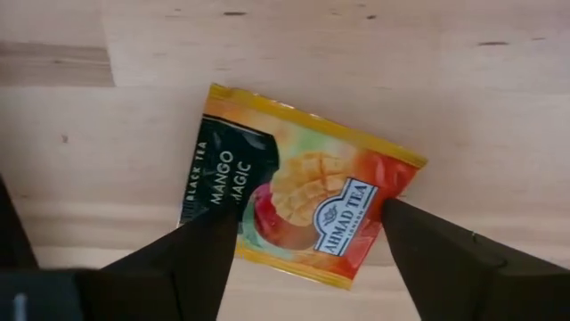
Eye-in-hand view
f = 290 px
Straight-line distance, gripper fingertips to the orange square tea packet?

0.8 inches.

